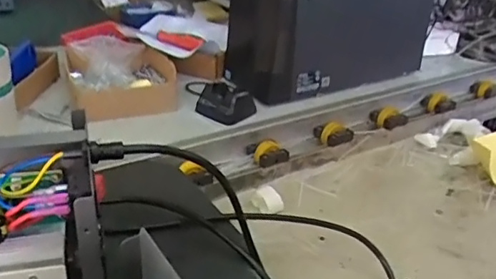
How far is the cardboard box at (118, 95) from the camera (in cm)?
96.9
